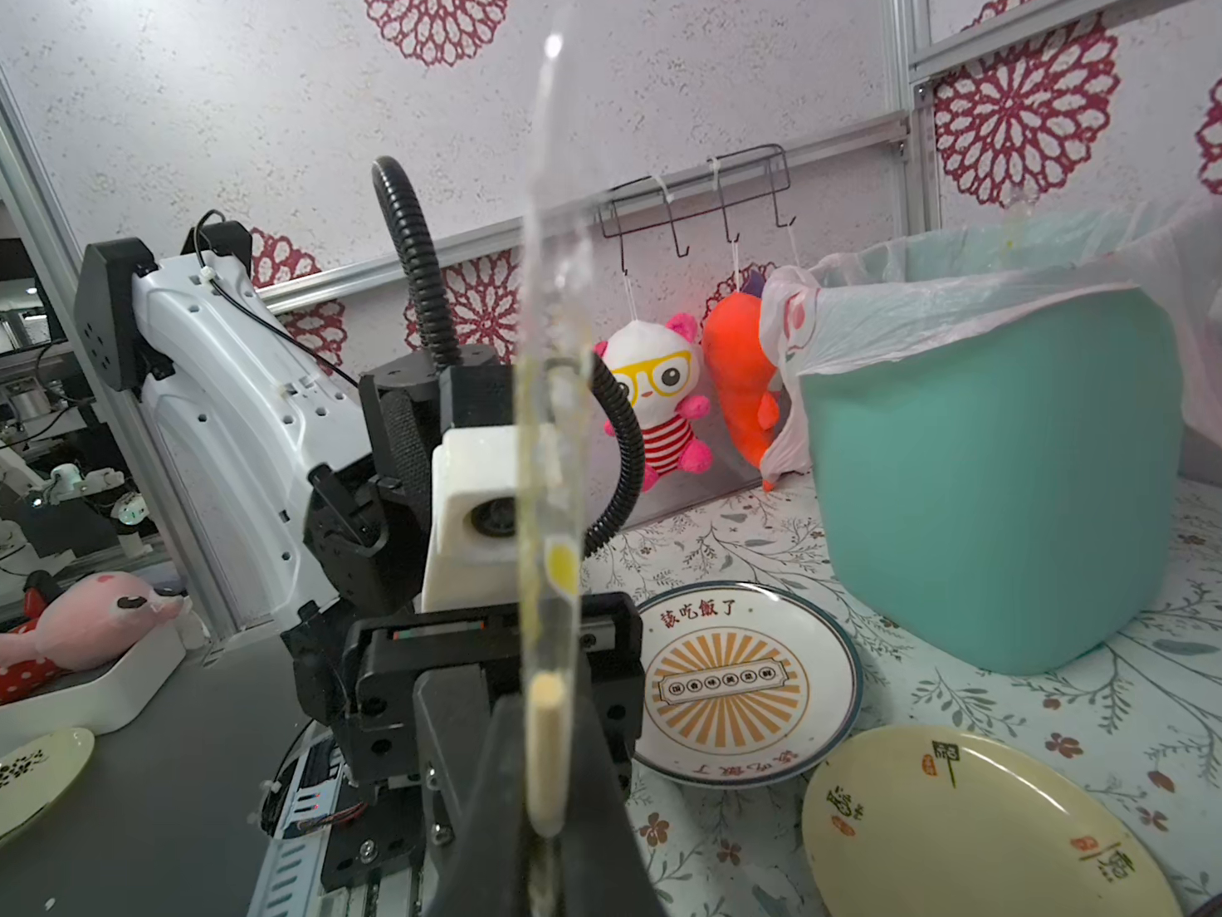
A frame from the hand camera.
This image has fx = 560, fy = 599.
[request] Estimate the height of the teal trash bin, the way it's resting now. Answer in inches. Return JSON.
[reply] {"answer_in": 9.2}
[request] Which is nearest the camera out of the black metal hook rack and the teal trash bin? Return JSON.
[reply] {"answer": "teal trash bin"}
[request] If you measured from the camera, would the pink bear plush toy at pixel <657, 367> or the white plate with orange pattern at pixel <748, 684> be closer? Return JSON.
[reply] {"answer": "white plate with orange pattern"}
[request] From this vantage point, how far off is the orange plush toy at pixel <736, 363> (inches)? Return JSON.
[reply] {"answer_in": 26.6}
